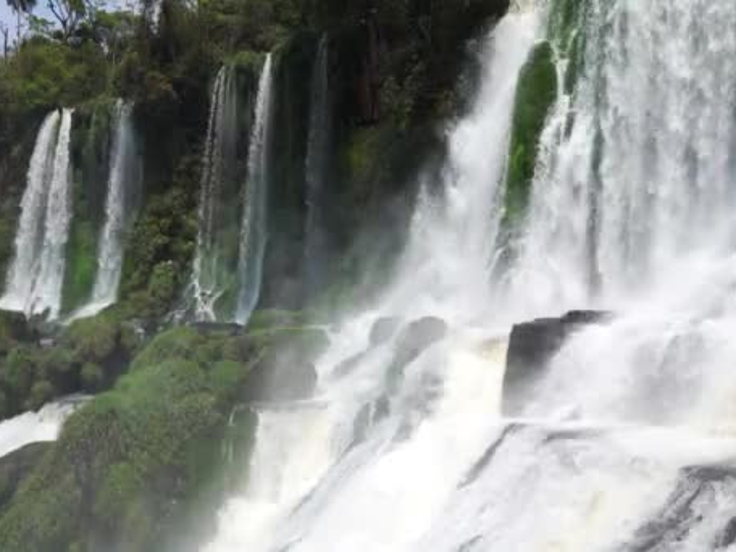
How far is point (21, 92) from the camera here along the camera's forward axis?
1423 inches

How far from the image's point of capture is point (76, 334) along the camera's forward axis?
69.7 ft

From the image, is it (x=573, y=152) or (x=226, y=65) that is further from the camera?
(x=226, y=65)

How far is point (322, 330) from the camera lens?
18.8m

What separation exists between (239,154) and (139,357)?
1155 centimetres

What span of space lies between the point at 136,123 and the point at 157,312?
20.3 ft

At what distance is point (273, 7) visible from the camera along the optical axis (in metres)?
30.3

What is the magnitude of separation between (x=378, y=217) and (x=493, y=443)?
1237 centimetres

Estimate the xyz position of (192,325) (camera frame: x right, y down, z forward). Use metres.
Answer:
(-3.63, 1.02, 21.60)

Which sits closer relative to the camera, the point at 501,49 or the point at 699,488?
the point at 699,488

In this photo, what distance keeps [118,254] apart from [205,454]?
16.9 metres

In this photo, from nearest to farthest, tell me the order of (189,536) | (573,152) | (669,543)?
(669,543)
(189,536)
(573,152)

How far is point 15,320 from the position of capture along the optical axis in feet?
73.7

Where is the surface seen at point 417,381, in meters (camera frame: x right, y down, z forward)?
(0.69, 1.48, 14.48)

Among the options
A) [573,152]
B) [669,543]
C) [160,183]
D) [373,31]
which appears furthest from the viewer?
[160,183]

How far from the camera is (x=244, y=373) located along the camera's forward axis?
15702 millimetres

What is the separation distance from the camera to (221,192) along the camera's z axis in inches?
1096

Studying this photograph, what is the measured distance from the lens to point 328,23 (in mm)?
24252

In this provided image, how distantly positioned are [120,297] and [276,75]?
25.1 ft

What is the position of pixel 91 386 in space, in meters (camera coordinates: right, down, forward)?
(-5.31, 2.12, 20.05)

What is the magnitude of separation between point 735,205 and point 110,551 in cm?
1060

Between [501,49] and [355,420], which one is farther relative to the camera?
[501,49]

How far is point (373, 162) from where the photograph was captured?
23917 mm
